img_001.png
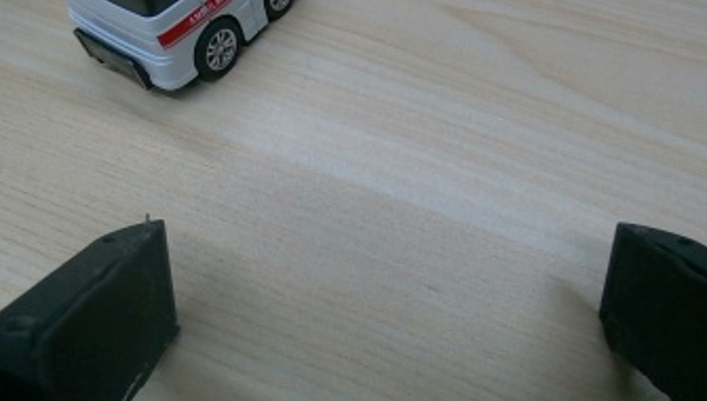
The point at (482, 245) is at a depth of 10.5 centimeters.
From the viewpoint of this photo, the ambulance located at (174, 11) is 10.7 centimeters away.
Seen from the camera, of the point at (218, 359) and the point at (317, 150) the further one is the point at (317, 150).
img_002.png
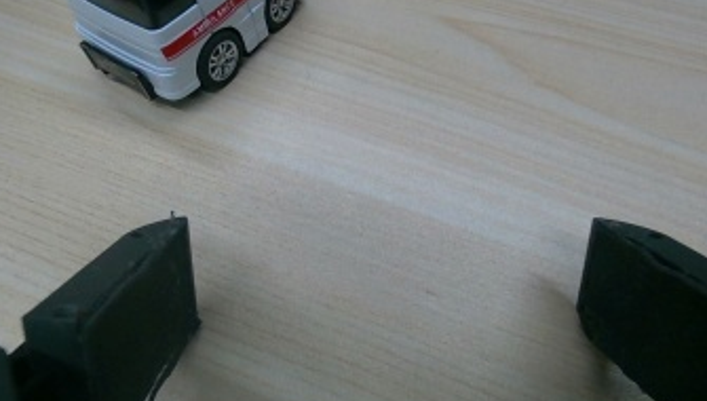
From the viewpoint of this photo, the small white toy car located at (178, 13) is 11.0 centimeters away.
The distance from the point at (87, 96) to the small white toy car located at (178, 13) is 4.3 centimeters.
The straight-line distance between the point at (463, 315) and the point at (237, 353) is 4.9 centimeters.
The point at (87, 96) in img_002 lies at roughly 13.1 centimeters from the camera.
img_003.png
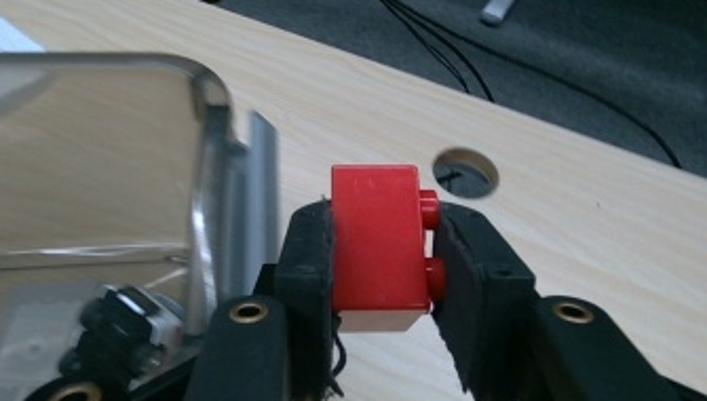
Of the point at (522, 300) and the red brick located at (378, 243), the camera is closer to the point at (522, 300).
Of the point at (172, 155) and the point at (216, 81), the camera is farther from the point at (172, 155).
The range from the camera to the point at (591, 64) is 152.6 centimeters.
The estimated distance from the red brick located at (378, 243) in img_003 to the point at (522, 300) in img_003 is 3.3 centimeters.
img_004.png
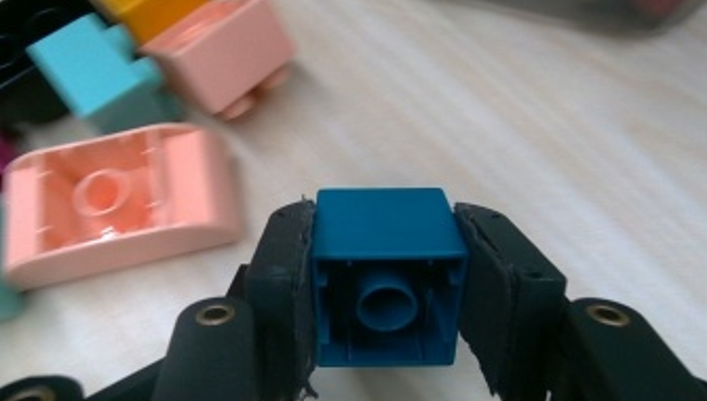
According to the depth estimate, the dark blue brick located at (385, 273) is 8.8 centimeters from the camera.
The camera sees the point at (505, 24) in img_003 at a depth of 162.2 centimeters.
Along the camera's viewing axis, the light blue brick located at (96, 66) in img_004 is 12.4 centimeters out.
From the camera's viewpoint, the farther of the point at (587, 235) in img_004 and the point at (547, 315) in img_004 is the point at (587, 235) in img_004.
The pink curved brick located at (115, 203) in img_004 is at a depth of 12.5 centimeters.
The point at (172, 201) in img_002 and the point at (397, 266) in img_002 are 5.8 centimeters apart.
